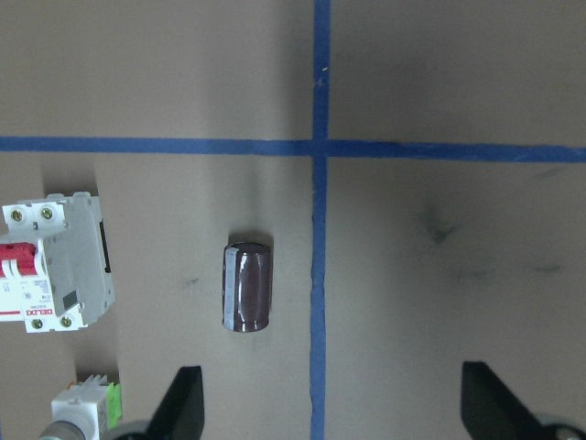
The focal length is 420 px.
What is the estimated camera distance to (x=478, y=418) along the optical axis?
0.433 feet

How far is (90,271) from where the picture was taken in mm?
262

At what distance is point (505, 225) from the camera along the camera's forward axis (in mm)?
276

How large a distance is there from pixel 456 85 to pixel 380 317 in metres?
0.158

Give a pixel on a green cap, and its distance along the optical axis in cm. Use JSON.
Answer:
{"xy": [87, 404], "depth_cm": 27.0}

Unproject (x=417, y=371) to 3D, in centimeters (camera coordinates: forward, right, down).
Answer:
(29.5, 8.4, 10.6)

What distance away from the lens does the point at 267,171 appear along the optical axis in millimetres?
274

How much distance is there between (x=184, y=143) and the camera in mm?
272

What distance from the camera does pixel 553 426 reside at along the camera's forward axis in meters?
0.106

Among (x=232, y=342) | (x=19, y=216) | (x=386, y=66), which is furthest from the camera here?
(x=232, y=342)

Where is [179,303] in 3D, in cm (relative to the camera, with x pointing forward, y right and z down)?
(29.1, -8.1, 5.8)

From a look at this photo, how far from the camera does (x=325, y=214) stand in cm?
27.8

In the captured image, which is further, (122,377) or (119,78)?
(122,377)

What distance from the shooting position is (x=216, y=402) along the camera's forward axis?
0.303 metres

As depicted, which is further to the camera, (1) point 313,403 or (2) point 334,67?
(1) point 313,403

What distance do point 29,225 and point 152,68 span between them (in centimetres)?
11.8

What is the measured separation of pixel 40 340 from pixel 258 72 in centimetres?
23.9

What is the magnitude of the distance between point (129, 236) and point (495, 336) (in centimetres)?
25.8
